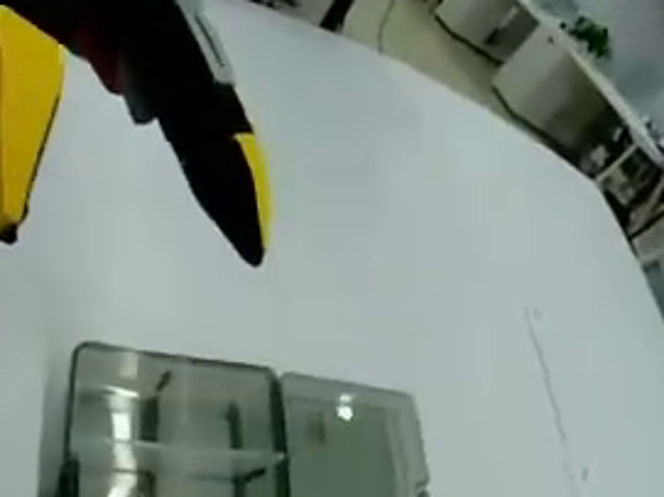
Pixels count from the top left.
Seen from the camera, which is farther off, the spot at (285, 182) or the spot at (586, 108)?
Looks like the spot at (586, 108).
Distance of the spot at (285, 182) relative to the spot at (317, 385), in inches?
Roughly 8.8 in in a straight line.
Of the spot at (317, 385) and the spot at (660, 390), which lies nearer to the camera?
It looks like the spot at (317, 385) is nearer.
